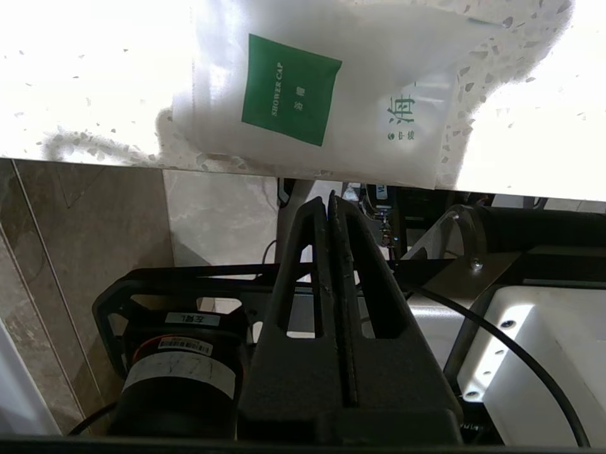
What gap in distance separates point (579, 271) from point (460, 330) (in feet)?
0.373

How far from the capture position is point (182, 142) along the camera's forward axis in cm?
15.7

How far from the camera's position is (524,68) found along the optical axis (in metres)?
0.140

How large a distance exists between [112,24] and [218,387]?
233 mm

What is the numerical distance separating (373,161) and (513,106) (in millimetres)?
52

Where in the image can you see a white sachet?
(317, 94)

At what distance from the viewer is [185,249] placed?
139.0 cm

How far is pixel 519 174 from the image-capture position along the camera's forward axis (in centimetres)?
16.3

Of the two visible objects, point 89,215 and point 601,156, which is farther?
point 89,215

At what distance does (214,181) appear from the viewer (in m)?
1.221

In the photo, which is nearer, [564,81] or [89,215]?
[564,81]

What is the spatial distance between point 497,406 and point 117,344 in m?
0.330

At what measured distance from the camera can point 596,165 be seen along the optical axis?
16.1cm

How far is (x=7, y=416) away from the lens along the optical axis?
69.4 centimetres

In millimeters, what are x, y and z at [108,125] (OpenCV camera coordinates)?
(-73, -38, 153)

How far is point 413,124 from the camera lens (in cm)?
15.1

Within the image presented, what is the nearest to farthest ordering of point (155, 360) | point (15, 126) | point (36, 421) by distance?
point (15, 126) → point (155, 360) → point (36, 421)

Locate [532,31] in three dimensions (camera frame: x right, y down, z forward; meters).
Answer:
(0.074, -0.063, 0.133)
